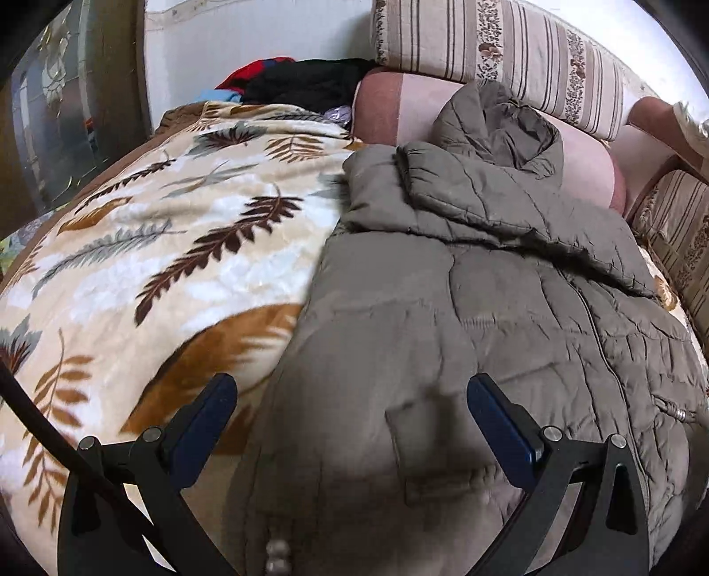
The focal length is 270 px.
Q1. From the camera's point of view, is the spot at pixel (356, 95) more than 30 cm away? (Y/N)
A1. Y

Q2. How far from the camera would you say the spot at pixel (566, 324) is, in centimetres?
A2. 17.3 cm

Q3. I want to know how far the spot at pixel (177, 248) is from the camera. In centimetres, please.
A3. 23.0 cm

Q4. Say which is more distant from the camera: the spot at pixel (442, 255) or the spot at pixel (321, 67).
A4. The spot at pixel (321, 67)

Q5. Please report the distance between the lens and the spot at pixel (428, 416). In centimetres, please.
A5. 12.0 cm

Q6. The spot at pixel (430, 431) — depth, in centimetres?
A6. 11.4 cm

Q7. What is the direct line distance between the spot at pixel (442, 255) and the spot at pixel (428, 416), in centimetres?
A7. 13.7 cm

Q8. Between the spot at pixel (177, 248) and the spot at pixel (321, 67), what's the distance, in centimetres?
A8. 64.7 cm

